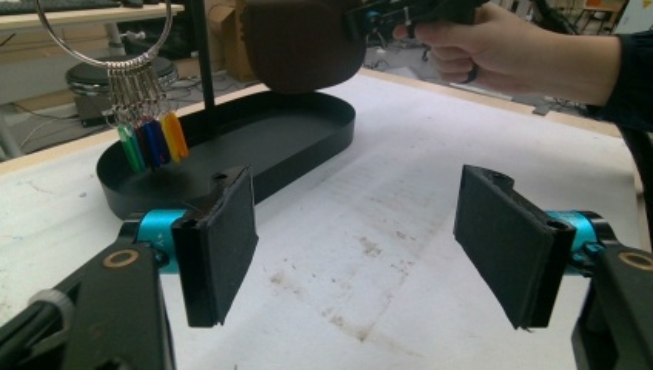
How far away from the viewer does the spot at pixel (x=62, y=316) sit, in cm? 6.0 cm
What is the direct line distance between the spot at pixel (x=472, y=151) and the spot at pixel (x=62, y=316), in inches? 16.3 in
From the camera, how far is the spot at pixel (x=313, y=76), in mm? 314 mm
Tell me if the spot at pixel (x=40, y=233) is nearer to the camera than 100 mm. no
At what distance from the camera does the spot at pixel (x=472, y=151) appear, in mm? 404 mm
